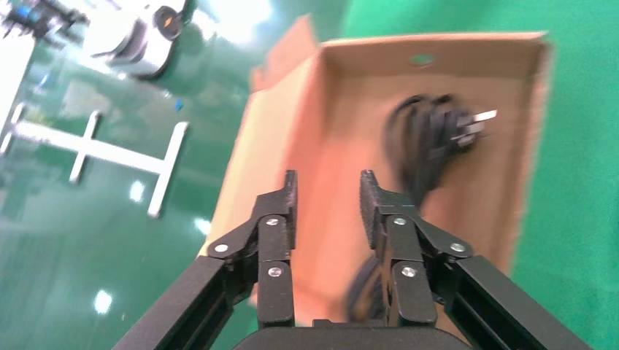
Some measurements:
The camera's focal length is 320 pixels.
**Question:** Pixel x=477, y=26 — depth, in metres? A rough figure will do. Format: JSON
**Answer:** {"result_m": 0.28}

**Question:** whats closer to the camera pixel x=318, y=76 or pixel x=489, y=38
Format: JSON
**Answer:** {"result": "pixel x=489, y=38"}

**Question:** For this image, determine the depth of pixel x=522, y=96. Use metres. A rough figure will do. Format: JSON
**Answer:** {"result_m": 0.24}

**Question:** How far from the camera would you say pixel x=475, y=192 is, in metres? A rough figure will do. Format: JSON
**Answer:** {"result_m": 0.24}

**Question:** Say the depth of pixel x=528, y=16. Use metres. A rough figure will do. Format: JSON
**Answer:** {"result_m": 0.27}

**Question:** Less than 0.4 m between the lens and pixel x=407, y=183? Format: JSON
**Answer:** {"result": true}

